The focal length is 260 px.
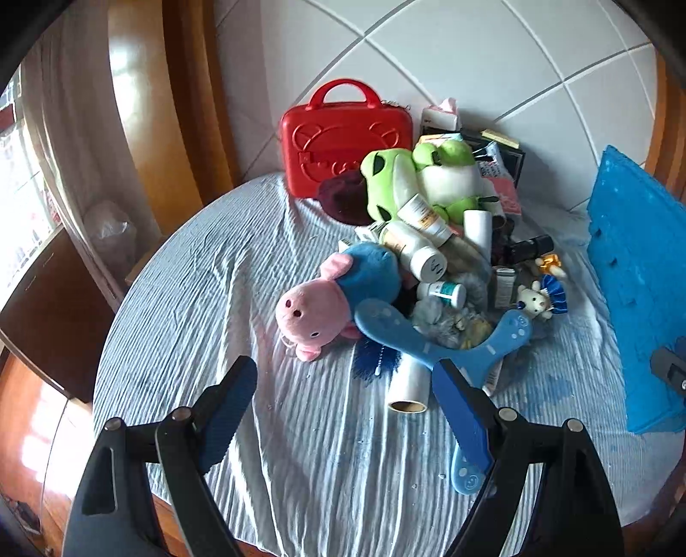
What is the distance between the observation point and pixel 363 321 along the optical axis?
278mm

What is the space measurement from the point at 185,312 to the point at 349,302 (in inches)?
11.51

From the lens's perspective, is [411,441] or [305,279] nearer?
[411,441]

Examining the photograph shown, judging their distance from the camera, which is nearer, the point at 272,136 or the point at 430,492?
the point at 430,492

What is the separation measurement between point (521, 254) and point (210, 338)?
0.53m

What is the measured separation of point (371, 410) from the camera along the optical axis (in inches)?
11.31

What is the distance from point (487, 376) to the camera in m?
0.28

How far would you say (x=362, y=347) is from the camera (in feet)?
1.11

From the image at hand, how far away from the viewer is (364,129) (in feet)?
1.54

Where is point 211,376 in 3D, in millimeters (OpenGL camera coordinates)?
(-180, -119, -318)

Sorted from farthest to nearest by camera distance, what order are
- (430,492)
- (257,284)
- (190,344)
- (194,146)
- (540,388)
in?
(194,146)
(257,284)
(190,344)
(540,388)
(430,492)

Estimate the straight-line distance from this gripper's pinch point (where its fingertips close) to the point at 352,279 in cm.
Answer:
18.2

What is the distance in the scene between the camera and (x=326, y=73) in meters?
0.55

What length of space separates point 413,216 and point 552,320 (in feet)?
1.01

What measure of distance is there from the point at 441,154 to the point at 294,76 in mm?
540

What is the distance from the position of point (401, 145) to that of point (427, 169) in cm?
16.1

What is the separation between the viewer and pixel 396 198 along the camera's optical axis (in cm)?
38.6

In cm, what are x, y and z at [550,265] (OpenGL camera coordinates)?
(38.2, 4.5, -37.2)

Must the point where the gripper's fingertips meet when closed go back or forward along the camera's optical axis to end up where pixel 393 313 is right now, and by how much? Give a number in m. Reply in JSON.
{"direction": "forward", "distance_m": 0.165}

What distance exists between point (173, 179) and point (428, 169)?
0.79 metres

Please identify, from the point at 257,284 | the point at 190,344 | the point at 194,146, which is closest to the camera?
the point at 190,344

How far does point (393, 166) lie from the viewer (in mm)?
370

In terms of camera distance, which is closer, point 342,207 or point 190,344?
point 190,344

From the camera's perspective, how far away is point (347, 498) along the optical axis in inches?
8.48

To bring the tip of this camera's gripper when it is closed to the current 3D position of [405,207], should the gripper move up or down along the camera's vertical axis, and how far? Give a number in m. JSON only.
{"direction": "up", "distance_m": 0.152}

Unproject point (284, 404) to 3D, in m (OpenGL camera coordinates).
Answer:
(-0.070, -0.139, -0.295)

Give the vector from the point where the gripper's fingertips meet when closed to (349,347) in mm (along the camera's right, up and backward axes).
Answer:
(10, -42, -218)
